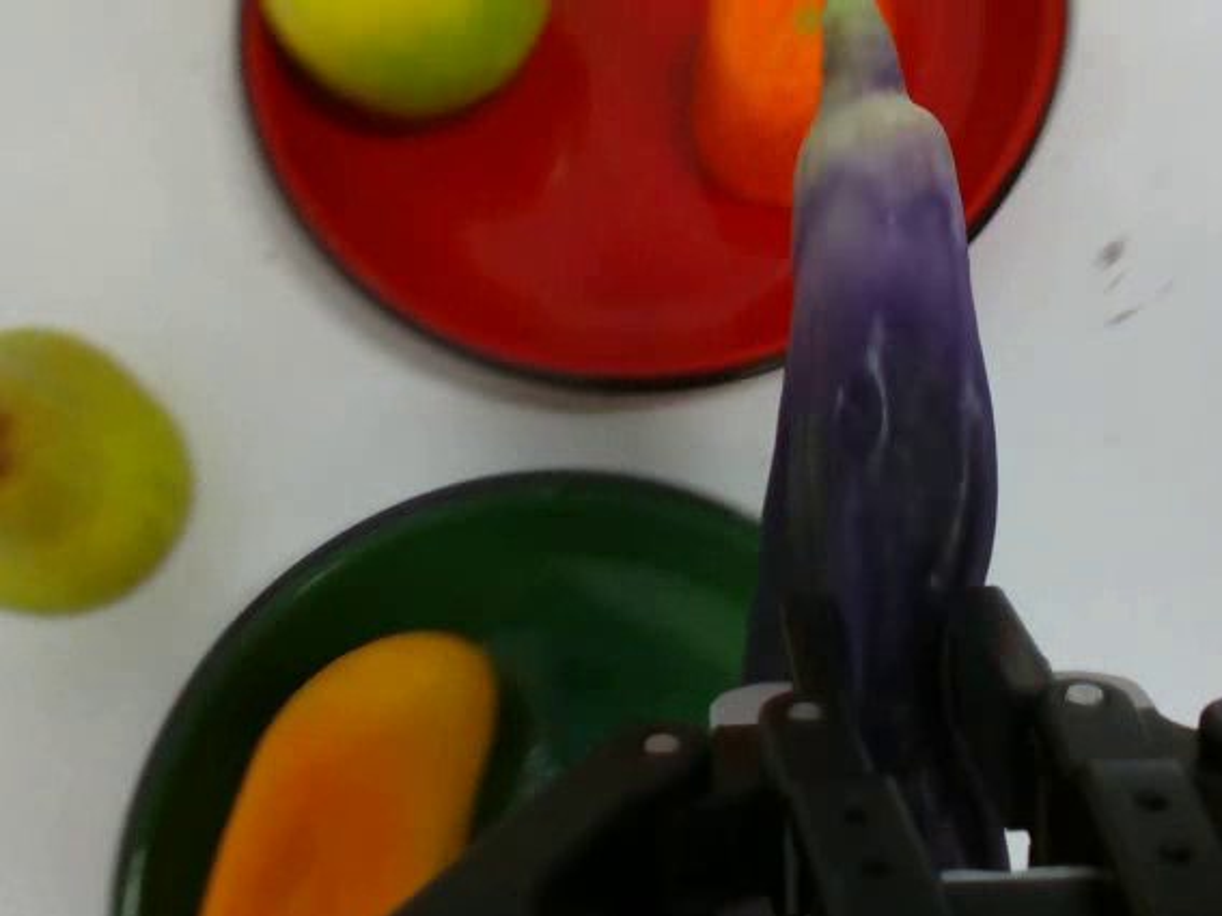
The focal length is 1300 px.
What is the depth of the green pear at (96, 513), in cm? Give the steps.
True size ≈ 7.0 cm
Edge pixels: (96, 348), (96, 608)
Size in pixels = 608 - 348 = 260 px
Distance from the camera = focal length * true size / size in pixels = 1300 * 7.0 / 260 = 35.0 cm
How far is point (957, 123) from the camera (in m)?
0.38
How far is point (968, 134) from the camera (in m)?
0.38
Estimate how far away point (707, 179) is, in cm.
39.4
